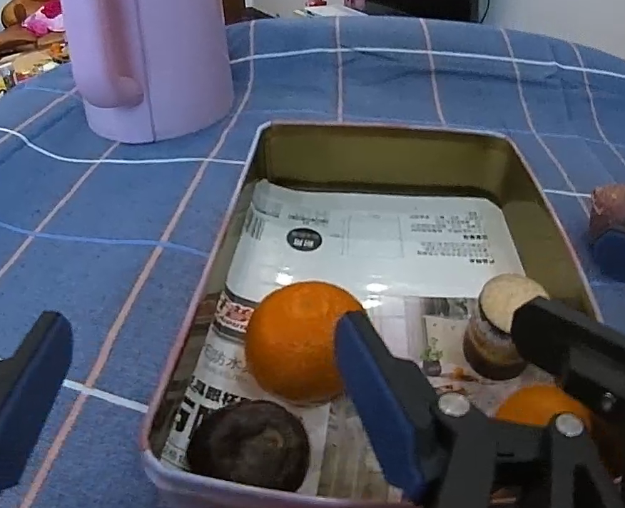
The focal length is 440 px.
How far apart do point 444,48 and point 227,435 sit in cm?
38.6

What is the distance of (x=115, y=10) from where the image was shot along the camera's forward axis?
0.795 ft

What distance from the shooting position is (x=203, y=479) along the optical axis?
93 mm

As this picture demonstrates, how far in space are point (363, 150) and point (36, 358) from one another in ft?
0.688

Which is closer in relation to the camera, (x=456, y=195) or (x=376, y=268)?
(x=376, y=268)

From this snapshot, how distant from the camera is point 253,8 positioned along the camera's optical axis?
381.4cm

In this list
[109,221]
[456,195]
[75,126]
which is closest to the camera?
[109,221]

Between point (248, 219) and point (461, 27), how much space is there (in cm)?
32.1

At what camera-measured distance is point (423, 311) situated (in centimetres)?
19.7

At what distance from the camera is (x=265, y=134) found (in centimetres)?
23.9

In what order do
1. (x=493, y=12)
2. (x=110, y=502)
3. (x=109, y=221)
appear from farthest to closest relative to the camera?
(x=493, y=12) → (x=109, y=221) → (x=110, y=502)

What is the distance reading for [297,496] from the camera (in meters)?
0.092

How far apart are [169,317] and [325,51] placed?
12.12 inches

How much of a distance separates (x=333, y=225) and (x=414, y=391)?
16.2 centimetres

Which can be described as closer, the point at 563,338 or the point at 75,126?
the point at 563,338

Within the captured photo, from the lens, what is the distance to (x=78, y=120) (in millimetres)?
330

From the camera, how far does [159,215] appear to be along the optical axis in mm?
244

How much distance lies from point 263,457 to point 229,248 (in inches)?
3.67

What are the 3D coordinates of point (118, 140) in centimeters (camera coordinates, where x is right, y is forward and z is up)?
(-15.4, 31.8, 9.1)

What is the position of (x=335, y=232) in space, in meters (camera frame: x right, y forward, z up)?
(0.013, 0.238, 0.012)

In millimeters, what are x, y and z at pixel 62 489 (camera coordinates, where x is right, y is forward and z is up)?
(-81, 120, -87)

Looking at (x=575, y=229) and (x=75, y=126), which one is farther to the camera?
(x=75, y=126)

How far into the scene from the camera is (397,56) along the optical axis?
37.7 cm
